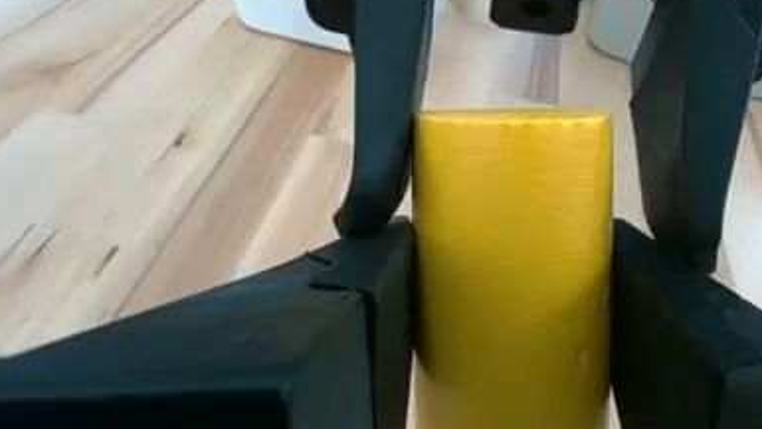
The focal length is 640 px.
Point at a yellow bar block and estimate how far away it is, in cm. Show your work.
Location: (511, 167)
Opposite edges: (420, 301), (608, 301)
Size in pixels = 608 - 420 = 188 px
Physical size ≈ 2.7 cm
Distance from the camera = focal length * physical size / size in pixels = 640 * 2.7 / 188 = 9.2 cm
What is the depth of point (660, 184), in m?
0.099
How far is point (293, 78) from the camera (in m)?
0.380
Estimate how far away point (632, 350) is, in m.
0.084
